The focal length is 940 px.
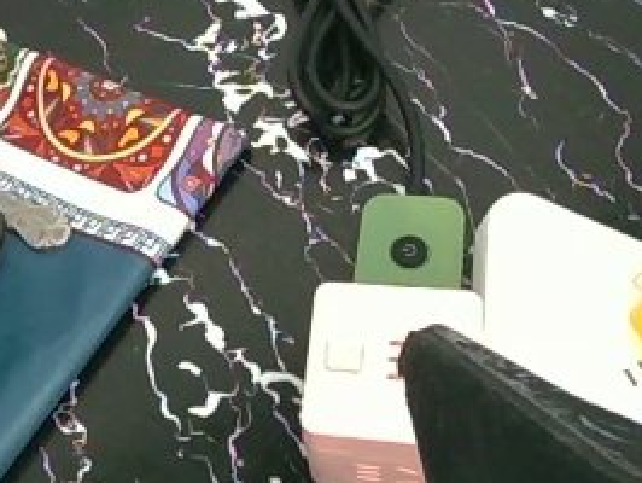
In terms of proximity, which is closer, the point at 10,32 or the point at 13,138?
the point at 13,138

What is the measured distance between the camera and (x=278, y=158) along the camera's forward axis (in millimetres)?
497

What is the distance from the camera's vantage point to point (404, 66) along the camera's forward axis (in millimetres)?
524

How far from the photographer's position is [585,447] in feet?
0.33

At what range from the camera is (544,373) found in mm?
387

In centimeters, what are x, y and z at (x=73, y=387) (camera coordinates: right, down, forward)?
(-11.7, 6.9, 43.5)

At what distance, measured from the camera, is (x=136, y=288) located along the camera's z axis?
45.1 cm

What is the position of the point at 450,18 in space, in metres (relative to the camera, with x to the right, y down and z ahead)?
(0.069, -0.124, 0.539)

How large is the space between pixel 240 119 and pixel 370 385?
0.22 metres

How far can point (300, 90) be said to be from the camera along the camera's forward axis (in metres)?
0.49

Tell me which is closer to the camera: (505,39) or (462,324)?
(462,324)

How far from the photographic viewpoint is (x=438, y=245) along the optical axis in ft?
1.41

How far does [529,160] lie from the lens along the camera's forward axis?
48.6cm

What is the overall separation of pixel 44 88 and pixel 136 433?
215mm

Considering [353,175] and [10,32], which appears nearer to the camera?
[353,175]

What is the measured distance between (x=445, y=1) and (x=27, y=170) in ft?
0.83

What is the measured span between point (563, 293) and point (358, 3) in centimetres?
20.3

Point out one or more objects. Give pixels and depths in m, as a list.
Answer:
- green power strip (406, 245): 0.430 m
